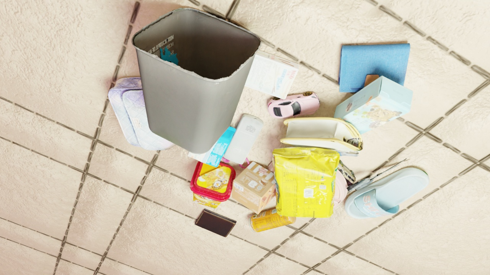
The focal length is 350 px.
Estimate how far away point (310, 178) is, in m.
0.84
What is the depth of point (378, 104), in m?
0.72
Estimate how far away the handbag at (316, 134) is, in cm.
83.0
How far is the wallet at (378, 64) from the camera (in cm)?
72.8
